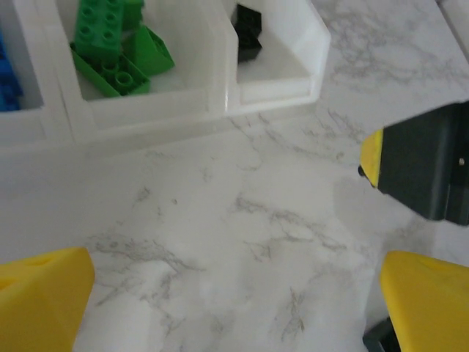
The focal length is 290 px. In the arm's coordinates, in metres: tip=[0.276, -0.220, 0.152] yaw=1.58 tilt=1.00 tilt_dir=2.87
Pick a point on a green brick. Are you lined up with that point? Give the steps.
Green brick: at (100, 17)
Where the gripper would land, going straight down: (161, 285)
Error right in the image ≈ -0.079 m
Error up in the image ≈ 0.189 m
Image right, in the arm's axes = (cos(yaw), sin(yaw)) = (cos(1.58), sin(1.58)) = (-0.009, 1.000)
Image up, in the arm's axes = (-sin(yaw), cos(yaw)) = (-1.000, -0.009)
Move = error right × image right + error up × image up = -0.079 × (-0.009, 1.000) + 0.189 × (-1.000, -0.009) = (-0.188, -0.081) m
New position = tip + move = (0.276, -0.220) + (-0.188, -0.081) = (0.088, -0.301) m
Length of the move = √((-0.188)² + (-0.081)²) = 0.205 m
Lined up (within 0.02 m)? 0.205 ≥ 0.02, so no
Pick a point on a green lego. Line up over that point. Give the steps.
Green lego: at (145, 49)
Where the gripper would land, going straight down: (161, 285)
Error right in the image ≈ -0.042 m
Error up in the image ≈ 0.191 m
Image right, in the arm's axes = (cos(yaw), sin(yaw)) = (cos(1.58), sin(1.58)) = (-0.009, 1.000)
Image up, in the arm's axes = (-sin(yaw), cos(yaw)) = (-1.000, -0.009)
Move = error right × image right + error up × image up = -0.042 × (-0.009, 1.000) + 0.191 × (-1.000, -0.009) = (-0.191, -0.044) m
New position = tip + move = (0.276, -0.220) + (-0.191, -0.044) = (0.085, -0.264) m
Length of the move = √((-0.191)² + (-0.044)²) = 0.196 m
Lined up before moving (within 0.02 m)? 0.196 ≥ 0.02, so no
